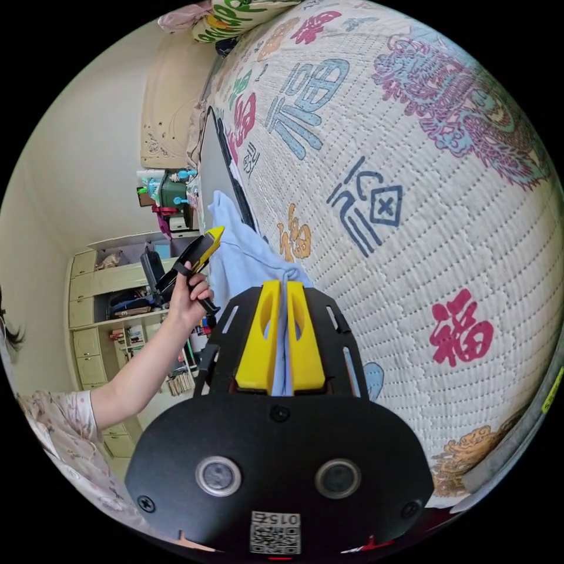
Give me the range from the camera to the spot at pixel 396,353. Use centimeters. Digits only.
13.6
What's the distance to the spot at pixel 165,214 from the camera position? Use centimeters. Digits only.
205.4
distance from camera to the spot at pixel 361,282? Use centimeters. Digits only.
16.4
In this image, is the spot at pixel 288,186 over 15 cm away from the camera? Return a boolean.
true
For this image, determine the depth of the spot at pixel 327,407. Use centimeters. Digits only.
4.6
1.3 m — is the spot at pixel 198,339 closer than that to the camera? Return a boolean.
false
